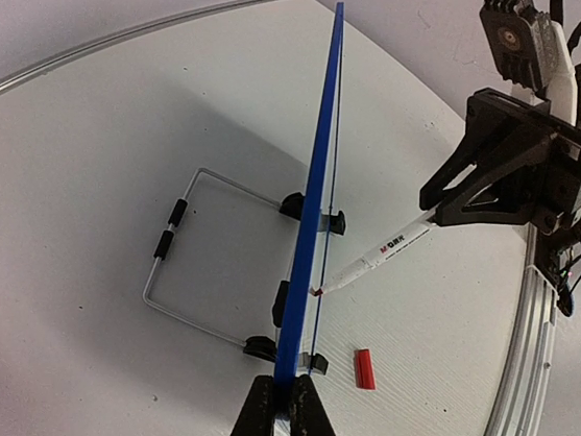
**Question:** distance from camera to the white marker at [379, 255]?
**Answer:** Around 19.1 centimeters.

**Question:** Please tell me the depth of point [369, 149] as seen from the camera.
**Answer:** Around 50.7 centimeters.

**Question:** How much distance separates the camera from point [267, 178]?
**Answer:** Around 40.3 centimeters.

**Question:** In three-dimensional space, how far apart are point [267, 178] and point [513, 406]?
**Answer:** Around 44.4 centimeters.

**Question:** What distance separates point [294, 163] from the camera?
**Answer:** Around 43.1 centimeters.

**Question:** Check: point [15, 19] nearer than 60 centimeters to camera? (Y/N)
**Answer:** Y.

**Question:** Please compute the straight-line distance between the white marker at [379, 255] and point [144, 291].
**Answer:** Around 20.2 centimeters.

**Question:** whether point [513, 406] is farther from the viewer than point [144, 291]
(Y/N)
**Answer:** Y.

